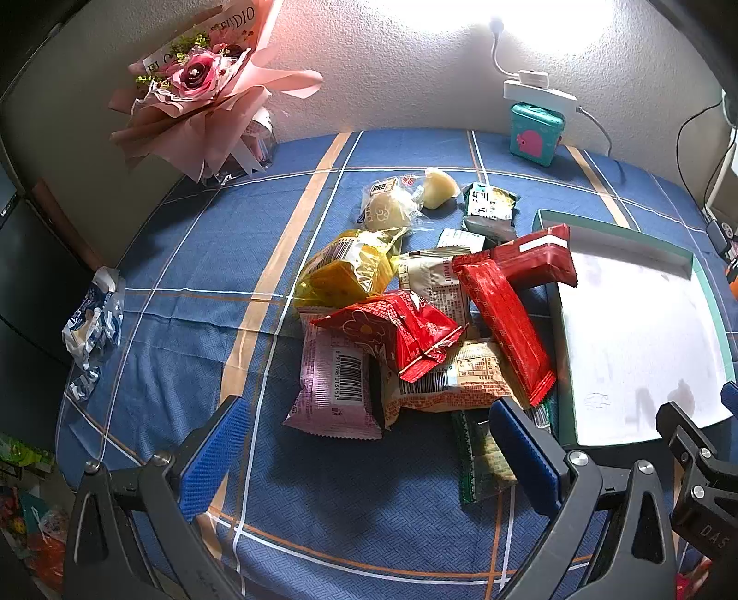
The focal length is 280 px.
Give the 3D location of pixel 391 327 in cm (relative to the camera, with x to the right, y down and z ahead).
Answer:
(1.4, 0.6, 16.0)

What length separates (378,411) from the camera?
19.1cm

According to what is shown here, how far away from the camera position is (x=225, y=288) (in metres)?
0.290

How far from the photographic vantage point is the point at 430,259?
21.3 cm

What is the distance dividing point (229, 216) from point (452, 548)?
1.520ft

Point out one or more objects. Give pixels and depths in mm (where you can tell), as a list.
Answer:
- dark red packet [535,261]: 195 mm
- blue-white wrapper [92,323]
- pink packet [333,390]: 178 mm
- yellow packet [344,273]: 189 mm
- red bunny packet [397,330]: 156 mm
- pink flower bouquet [203,97]

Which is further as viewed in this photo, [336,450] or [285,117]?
[285,117]

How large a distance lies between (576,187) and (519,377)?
33.2 cm

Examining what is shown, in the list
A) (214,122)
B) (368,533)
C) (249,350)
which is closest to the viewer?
(368,533)

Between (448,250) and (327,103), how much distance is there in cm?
41.0

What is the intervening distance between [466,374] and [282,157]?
47.7 cm

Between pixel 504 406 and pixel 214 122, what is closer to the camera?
pixel 504 406

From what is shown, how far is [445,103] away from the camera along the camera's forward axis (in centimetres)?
37.5

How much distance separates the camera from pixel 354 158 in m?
0.391

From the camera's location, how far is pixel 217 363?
0.242 metres

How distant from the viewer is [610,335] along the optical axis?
19.1 cm

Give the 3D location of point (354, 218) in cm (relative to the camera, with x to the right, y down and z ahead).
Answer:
(-1.5, -11.2, 31.1)

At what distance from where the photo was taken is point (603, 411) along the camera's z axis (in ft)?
0.533
